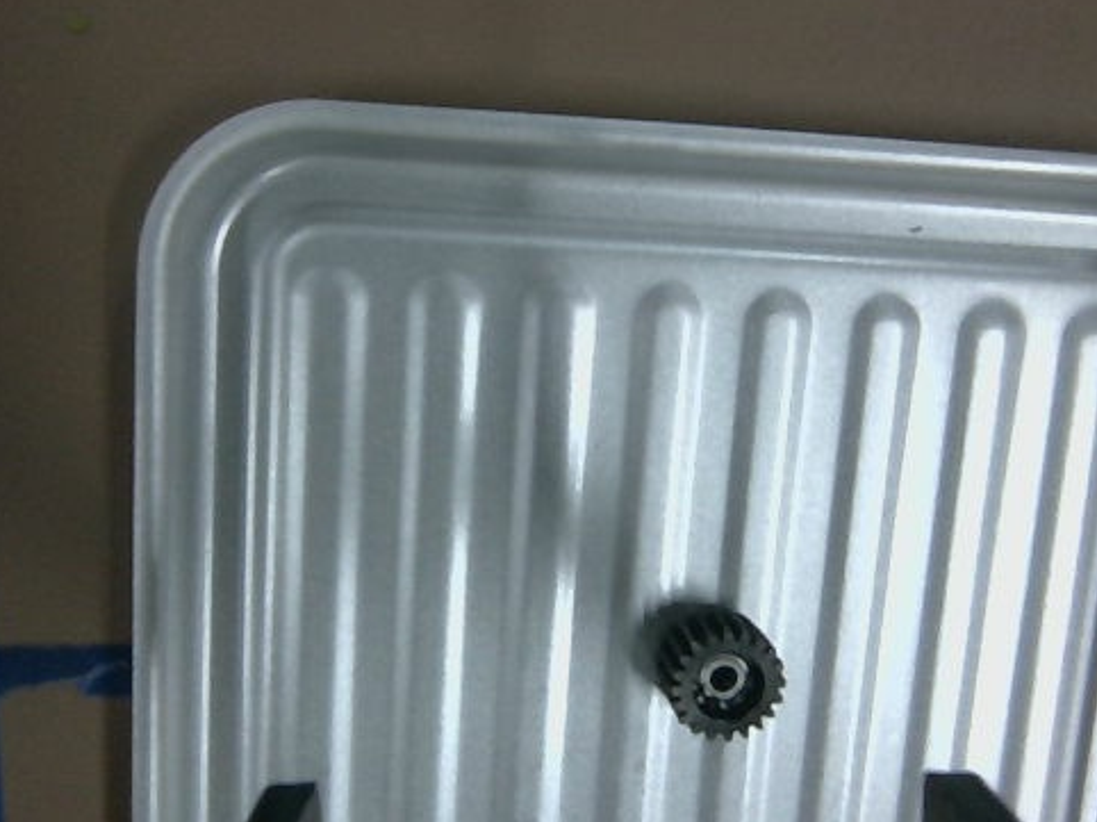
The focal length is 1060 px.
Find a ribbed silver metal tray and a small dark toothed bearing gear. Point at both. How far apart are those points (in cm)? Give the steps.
Ribbed silver metal tray: pixel (499, 381), depth ≈ 19.1 cm
Small dark toothed bearing gear: pixel (722, 675), depth ≈ 19.7 cm
Difference across the image ≈ 6.8 cm
Depth difference = 19.7 − 19.1 = 0.6 cm
Distance = √(difference across the image² + depth difference²) = √(6.8² + 0.6²) = 6.8 cm
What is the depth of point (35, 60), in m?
0.176
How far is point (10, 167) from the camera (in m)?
0.178
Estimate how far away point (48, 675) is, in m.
0.193
